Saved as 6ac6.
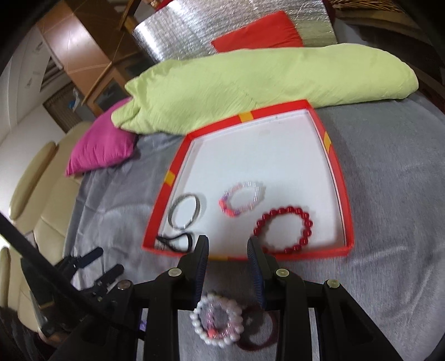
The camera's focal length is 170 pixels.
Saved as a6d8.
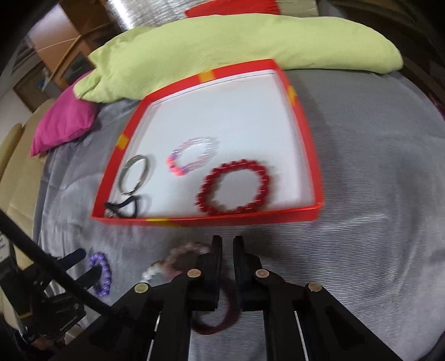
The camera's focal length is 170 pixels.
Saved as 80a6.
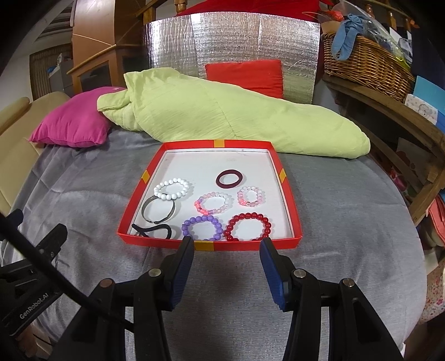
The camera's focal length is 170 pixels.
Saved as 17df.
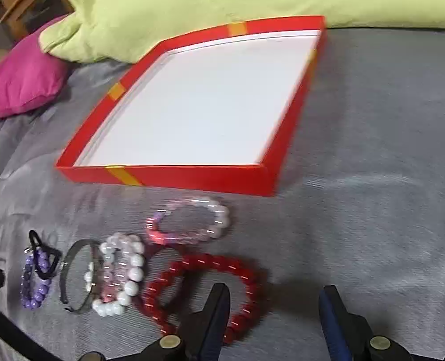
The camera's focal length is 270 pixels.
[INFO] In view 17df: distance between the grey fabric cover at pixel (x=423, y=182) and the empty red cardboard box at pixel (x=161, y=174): 0.182 metres
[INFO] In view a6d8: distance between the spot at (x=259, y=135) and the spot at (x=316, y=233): 0.116 metres
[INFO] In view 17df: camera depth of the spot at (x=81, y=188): 0.277 metres
